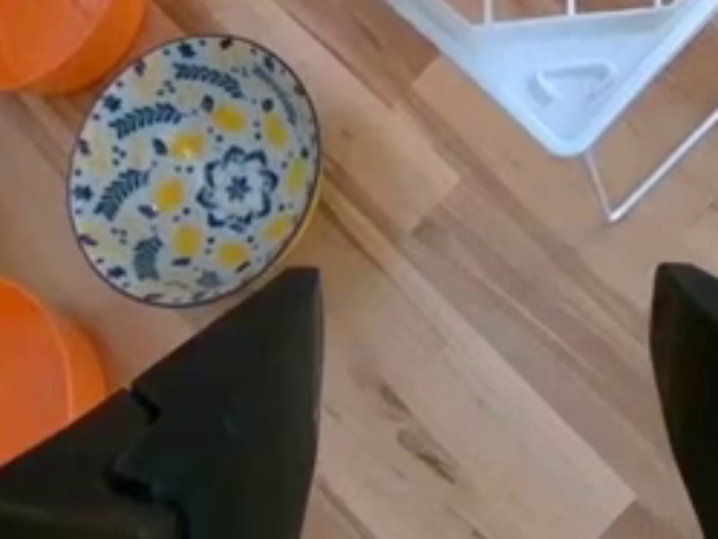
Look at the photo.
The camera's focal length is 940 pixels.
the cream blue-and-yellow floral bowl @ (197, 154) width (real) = 11 cm
